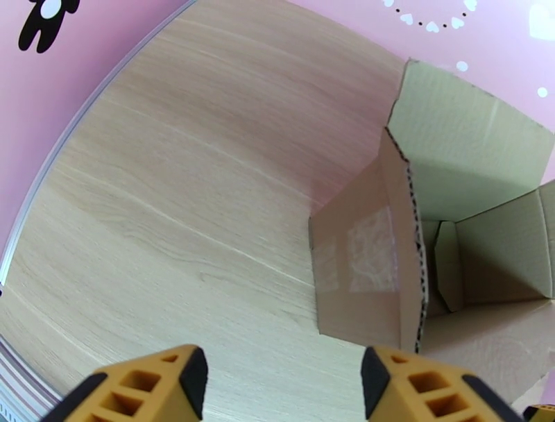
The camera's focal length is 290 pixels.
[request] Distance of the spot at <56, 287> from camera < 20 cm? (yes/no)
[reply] no
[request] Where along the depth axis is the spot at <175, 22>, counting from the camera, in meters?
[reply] about 0.362 m
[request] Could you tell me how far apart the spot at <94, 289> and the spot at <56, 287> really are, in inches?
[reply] about 2.2 in
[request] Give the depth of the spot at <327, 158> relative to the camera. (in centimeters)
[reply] about 35.3 cm
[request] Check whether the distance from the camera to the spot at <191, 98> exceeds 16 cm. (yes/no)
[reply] yes
